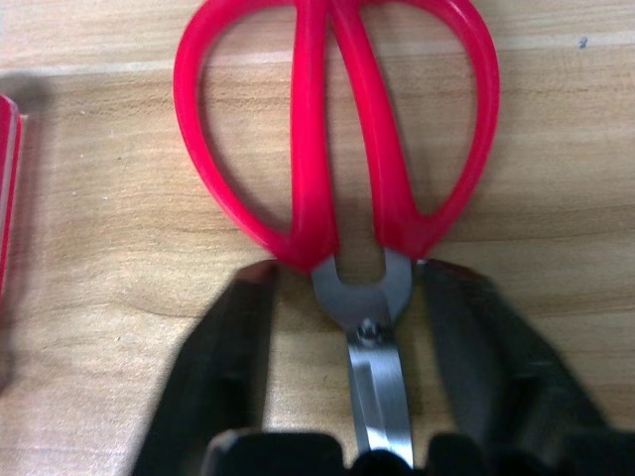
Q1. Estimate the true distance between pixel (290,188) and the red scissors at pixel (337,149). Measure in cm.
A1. 1.8

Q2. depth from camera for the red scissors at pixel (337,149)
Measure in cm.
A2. 11.2

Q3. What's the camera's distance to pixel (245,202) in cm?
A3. 11.3

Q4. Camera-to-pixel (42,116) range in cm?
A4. 11.9

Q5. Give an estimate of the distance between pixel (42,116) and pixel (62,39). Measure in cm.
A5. 2.7

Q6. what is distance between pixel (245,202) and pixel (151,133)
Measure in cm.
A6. 3.7

